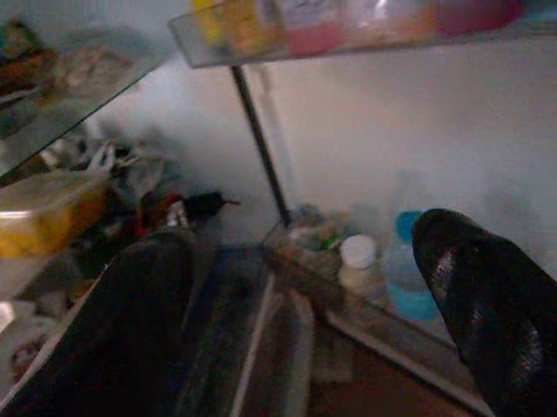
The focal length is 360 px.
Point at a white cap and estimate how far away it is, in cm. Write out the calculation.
Pixel: (359, 249)
Edge pixels: (340, 251), (375, 251)
Size in the image = 375 − 340 = 35 px
Physical size ≈ 4.7 cm
Depth = focal length × physical size ÷ size in the image = 360 × 4.7 ÷ 35 = 48.3 cm
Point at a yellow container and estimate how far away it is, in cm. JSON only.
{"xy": [72, 206], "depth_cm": 45.6}
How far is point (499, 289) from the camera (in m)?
0.066
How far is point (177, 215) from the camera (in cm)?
60.2
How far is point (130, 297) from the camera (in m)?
0.066
